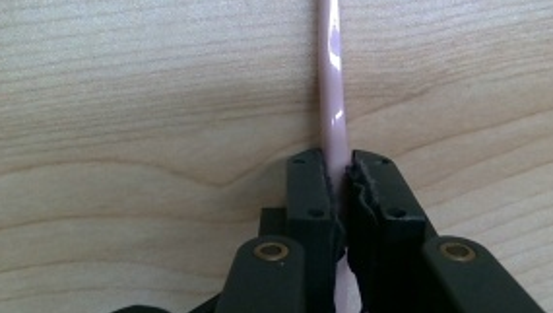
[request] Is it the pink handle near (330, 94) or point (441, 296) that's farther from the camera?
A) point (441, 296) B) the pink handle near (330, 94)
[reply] B
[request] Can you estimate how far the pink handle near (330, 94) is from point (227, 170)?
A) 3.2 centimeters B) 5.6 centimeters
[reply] A
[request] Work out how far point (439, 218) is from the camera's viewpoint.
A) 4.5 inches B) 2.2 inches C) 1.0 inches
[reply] A
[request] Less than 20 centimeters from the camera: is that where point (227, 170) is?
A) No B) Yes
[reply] B
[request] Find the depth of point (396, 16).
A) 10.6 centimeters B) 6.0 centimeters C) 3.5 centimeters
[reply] A
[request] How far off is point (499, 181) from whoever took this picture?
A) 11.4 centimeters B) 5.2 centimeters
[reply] A
